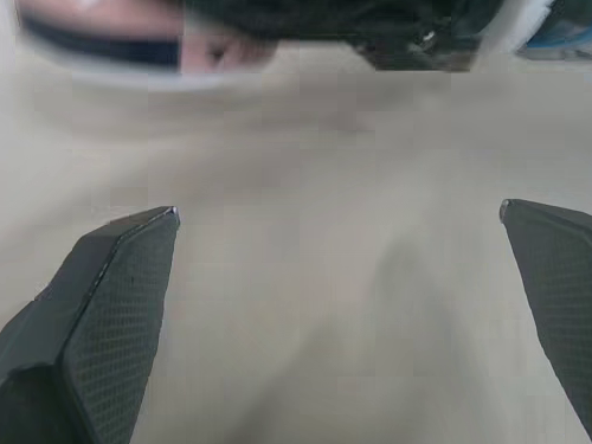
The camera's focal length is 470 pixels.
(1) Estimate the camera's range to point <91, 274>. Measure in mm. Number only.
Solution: 67
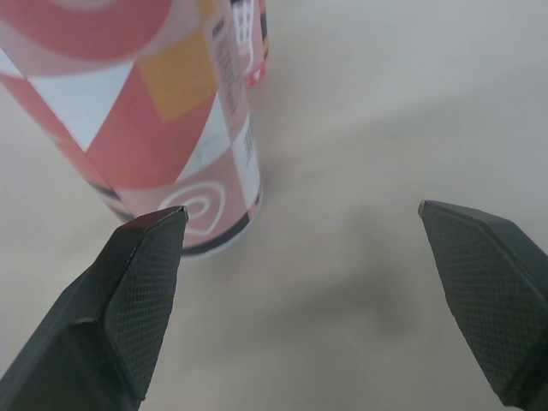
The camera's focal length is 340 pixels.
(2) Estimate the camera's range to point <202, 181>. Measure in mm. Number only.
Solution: 121
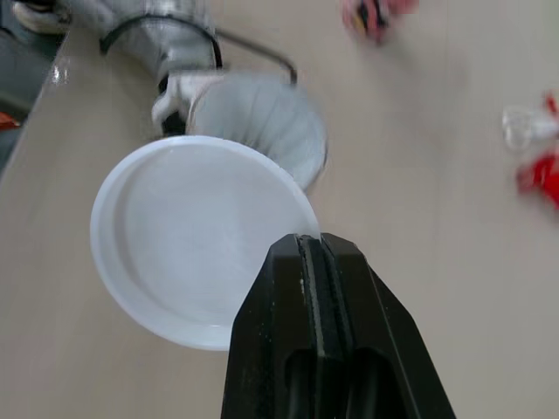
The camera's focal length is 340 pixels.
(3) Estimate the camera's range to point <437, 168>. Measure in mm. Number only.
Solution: 381
